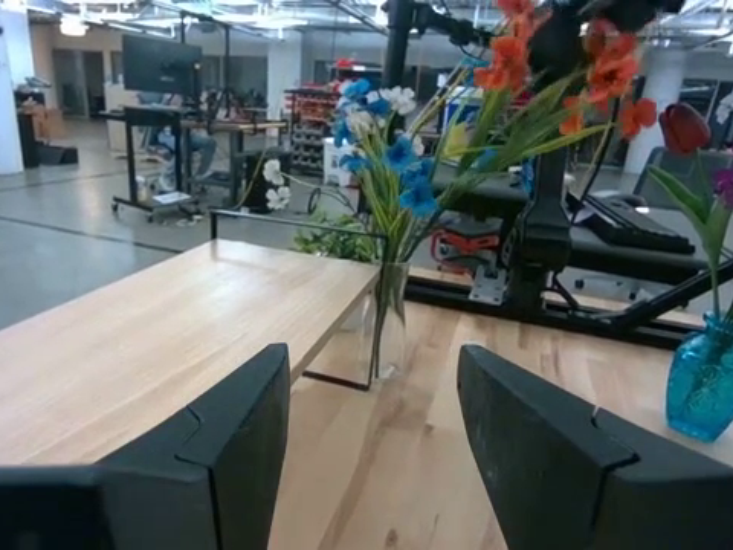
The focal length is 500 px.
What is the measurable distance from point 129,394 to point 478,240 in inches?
30.08

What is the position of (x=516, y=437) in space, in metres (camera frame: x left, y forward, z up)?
(-0.024, 0.081, -0.026)

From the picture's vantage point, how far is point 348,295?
1.363 ft

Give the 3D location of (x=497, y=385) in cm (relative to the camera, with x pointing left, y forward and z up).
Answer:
(-2.2, 8.7, -1.9)

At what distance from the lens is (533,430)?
0.076 m

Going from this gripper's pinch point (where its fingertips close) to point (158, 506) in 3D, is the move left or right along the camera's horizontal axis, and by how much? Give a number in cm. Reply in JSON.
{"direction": "left", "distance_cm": 2.1}

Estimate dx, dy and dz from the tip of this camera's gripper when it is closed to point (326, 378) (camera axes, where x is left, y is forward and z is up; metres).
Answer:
(0.048, 0.445, -0.096)

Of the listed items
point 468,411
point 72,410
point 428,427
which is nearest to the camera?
point 468,411

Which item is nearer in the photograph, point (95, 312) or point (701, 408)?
point (95, 312)

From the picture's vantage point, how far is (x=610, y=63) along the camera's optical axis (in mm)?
412

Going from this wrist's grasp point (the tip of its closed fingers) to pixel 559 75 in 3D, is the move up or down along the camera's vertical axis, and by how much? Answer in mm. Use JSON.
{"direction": "up", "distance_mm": 187}

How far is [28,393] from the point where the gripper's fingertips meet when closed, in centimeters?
24.0

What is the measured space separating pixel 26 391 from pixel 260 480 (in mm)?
248

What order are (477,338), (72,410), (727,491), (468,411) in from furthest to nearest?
(477,338)
(72,410)
(468,411)
(727,491)

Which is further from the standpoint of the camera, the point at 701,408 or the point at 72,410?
the point at 701,408

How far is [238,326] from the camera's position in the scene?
13.68 inches

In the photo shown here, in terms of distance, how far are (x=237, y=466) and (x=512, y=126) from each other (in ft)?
1.414

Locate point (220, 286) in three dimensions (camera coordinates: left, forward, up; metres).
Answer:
(0.123, 0.409, -0.010)

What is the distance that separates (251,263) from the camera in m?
0.467

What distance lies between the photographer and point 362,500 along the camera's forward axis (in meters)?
0.400

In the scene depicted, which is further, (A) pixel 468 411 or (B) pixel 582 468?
(A) pixel 468 411

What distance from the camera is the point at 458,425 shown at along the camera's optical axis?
501 mm

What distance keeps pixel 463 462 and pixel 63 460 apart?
1.110 ft

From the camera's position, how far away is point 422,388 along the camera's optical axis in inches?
21.95

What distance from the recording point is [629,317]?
0.770 m

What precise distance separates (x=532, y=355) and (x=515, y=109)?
1.161ft
